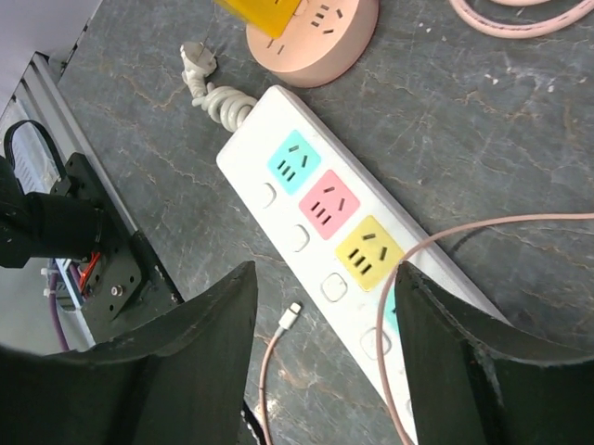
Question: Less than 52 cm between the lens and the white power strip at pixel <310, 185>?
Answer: yes

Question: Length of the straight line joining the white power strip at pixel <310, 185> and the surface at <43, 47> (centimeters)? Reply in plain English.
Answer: Approximately 53.2 cm.

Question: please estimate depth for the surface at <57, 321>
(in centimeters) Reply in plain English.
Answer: It's about 46.3 cm away.

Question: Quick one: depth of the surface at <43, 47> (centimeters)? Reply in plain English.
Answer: The depth is 58.6 cm.

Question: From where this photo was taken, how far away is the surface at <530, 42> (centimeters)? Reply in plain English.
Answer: About 22.4 cm from the camera.

